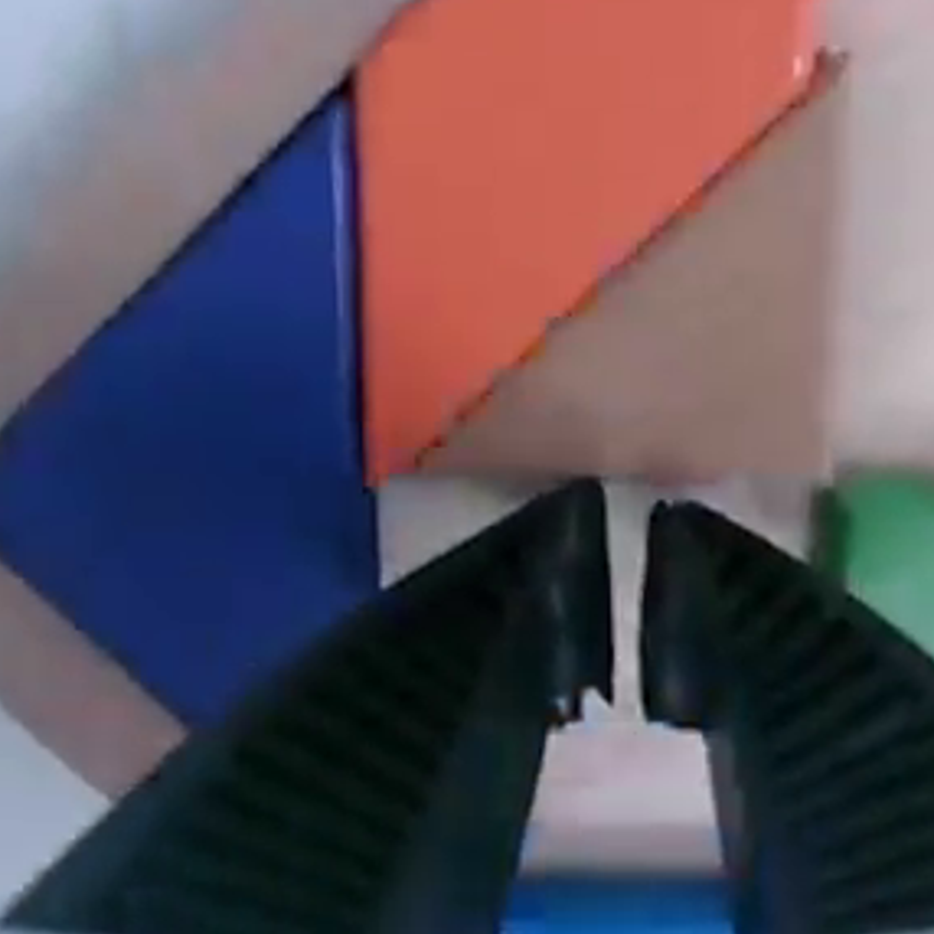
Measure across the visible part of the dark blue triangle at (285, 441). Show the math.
Real size ≈ 2.8 cm
Opposite edges: (136, 294), (378, 532)
Size in pixels = √((378 − 136)² + (532 − 294)²) = 339 px
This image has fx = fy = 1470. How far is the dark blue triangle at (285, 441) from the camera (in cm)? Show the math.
Depth = focal length × real size ÷ size in pixels = 1470 × 2.8 ÷ 339 = 12.1 cm
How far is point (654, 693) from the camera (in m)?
0.117
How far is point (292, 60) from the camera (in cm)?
11.6
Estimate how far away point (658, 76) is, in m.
0.115
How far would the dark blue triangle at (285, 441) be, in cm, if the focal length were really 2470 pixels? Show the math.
Depth = focal length × real size ÷ size in pixels = 2470 × 2.8 ÷ 339 = 20.4 cm
